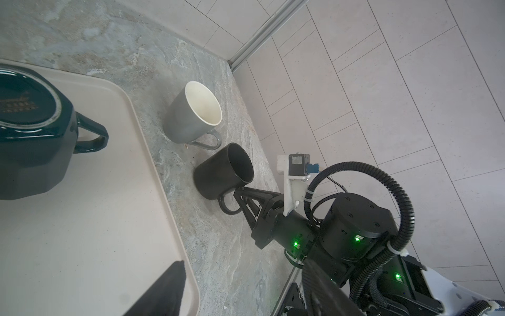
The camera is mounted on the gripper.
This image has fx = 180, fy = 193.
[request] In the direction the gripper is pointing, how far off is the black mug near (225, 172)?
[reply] Looks like 0.23 m.
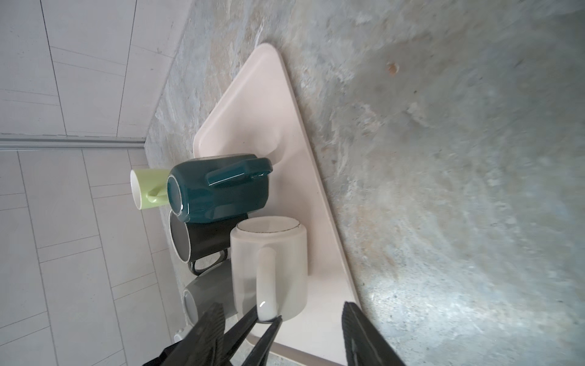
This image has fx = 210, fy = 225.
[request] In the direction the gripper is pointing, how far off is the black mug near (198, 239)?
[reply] Looks like 0.16 m.
